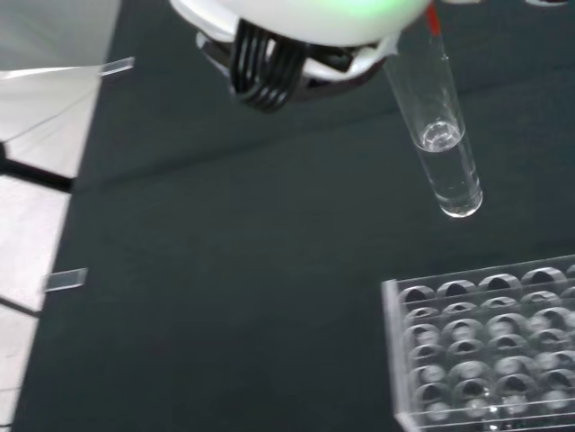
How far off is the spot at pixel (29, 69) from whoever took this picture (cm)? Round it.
157 cm
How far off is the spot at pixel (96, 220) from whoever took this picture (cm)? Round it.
56 cm
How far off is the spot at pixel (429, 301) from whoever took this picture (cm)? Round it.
40 cm
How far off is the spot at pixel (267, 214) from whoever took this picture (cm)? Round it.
49 cm
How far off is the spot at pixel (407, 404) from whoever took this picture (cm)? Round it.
31 cm
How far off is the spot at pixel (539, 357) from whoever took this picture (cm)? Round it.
36 cm
